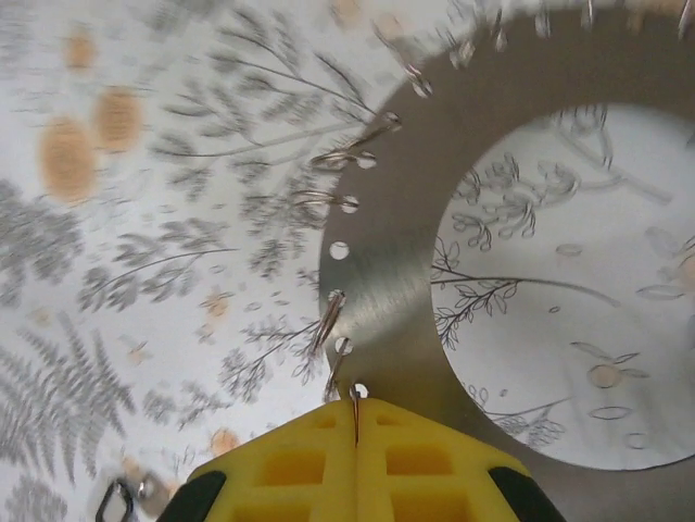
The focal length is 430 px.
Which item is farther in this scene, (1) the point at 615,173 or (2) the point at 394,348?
(2) the point at 394,348

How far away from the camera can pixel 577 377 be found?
13.6cm

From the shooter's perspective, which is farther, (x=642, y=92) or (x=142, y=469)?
(x=142, y=469)

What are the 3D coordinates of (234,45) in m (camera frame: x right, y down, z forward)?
(-0.046, -0.084, 0.164)

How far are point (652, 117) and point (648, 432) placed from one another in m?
0.095

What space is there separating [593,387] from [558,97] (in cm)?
9.1

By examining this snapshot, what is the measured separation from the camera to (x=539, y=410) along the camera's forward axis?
142 mm

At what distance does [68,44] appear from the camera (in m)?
0.198

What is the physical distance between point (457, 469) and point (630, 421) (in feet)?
0.329

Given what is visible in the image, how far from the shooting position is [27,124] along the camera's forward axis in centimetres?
21.9

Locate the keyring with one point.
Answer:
(391, 262)

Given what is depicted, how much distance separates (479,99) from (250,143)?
88mm

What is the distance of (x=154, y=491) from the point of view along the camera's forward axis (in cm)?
22.7

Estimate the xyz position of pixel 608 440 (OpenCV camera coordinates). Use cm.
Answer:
(8.3, 5.8, 13.5)

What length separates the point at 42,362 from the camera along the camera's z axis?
24.8cm

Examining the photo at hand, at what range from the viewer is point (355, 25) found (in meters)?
0.145

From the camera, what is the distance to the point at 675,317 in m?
0.123

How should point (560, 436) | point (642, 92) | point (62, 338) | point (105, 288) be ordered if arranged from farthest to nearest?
point (62, 338) → point (105, 288) → point (560, 436) → point (642, 92)
